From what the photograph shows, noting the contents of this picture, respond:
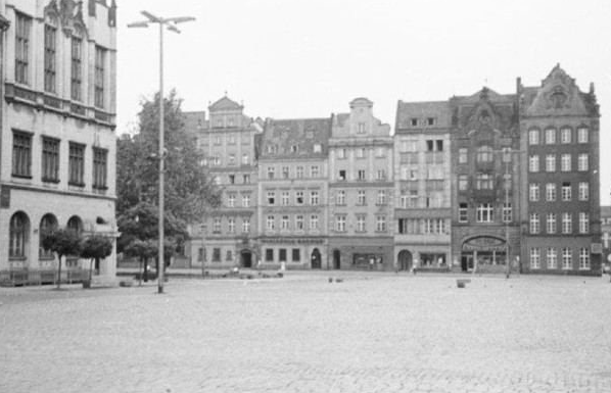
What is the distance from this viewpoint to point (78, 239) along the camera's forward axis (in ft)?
140

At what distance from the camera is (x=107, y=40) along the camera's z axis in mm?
54410

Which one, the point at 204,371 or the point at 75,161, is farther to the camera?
the point at 75,161

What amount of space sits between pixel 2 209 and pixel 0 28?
990 centimetres

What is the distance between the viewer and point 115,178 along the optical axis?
58.7m

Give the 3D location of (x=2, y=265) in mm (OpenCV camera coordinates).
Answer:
(-16539, 3799, 43986)

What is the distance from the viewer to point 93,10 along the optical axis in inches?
2077

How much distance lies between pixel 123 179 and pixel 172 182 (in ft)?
12.3

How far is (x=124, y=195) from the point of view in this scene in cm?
6129

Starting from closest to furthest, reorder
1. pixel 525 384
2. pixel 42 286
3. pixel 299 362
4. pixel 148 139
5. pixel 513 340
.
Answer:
pixel 525 384, pixel 299 362, pixel 513 340, pixel 42 286, pixel 148 139

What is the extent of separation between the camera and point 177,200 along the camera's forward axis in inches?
2358

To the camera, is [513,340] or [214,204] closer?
[513,340]

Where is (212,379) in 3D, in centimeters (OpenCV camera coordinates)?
(-135, 264, 1156)

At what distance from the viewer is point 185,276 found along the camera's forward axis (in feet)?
223

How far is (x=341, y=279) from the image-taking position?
206 feet

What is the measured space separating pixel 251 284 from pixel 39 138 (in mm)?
15838

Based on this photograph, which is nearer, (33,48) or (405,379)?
(405,379)

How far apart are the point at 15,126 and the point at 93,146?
769 centimetres

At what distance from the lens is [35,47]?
46.7 m

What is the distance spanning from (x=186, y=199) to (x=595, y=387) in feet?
177

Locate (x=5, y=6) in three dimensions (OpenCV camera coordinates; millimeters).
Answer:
(-16498, -10451, 44549)

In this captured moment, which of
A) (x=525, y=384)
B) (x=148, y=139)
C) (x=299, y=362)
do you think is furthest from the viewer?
(x=148, y=139)

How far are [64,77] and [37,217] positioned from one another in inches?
354
